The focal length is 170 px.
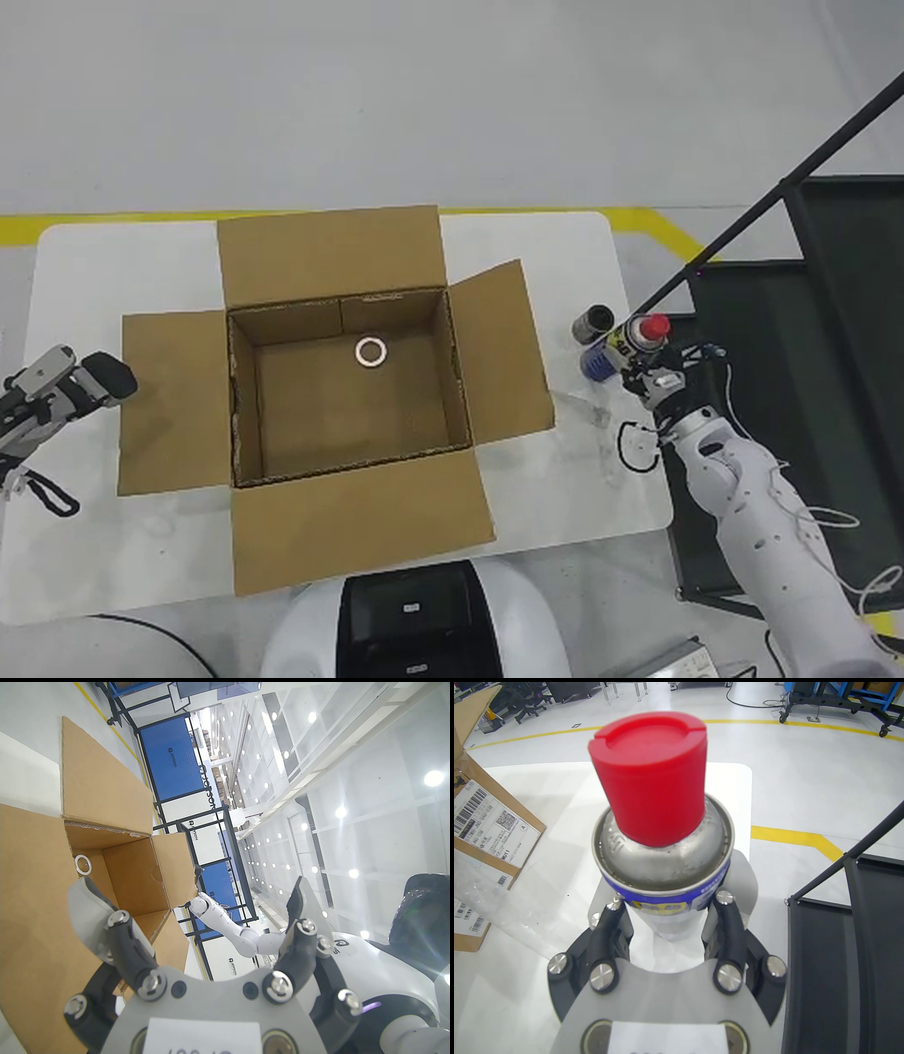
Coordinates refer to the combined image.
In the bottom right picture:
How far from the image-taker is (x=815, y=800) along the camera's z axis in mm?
1054

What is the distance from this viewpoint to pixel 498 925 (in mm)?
232

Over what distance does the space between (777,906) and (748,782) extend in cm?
72.2

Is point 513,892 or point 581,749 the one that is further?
point 581,749

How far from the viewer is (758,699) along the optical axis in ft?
6.297

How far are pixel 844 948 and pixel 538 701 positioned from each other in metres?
5.782

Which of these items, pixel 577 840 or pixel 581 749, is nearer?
pixel 577 840

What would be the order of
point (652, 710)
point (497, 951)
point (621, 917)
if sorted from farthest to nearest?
point (652, 710)
point (497, 951)
point (621, 917)

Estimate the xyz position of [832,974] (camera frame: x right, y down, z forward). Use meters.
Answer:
(0.622, 0.433, 0.573)

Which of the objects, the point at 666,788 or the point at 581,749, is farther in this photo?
the point at 581,749

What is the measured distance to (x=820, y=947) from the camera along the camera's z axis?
62.8 centimetres

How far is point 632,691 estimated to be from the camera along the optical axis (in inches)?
107.59

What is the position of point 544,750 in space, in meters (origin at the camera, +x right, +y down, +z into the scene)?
(-1.692, -1.483, 2.096)

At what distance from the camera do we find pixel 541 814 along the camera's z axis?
13.52 inches

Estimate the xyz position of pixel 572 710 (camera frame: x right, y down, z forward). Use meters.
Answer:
(-1.757, -2.714, 2.764)

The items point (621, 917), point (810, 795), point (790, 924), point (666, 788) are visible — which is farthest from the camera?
point (810, 795)

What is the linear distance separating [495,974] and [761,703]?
2.946 metres

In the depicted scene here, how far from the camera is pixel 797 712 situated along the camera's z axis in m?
1.645

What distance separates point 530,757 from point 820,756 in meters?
3.215

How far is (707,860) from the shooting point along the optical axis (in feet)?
0.231

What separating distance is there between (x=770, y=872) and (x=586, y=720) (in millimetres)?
3205

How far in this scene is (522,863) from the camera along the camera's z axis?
28.2 cm

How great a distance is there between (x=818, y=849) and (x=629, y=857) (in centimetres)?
118.9
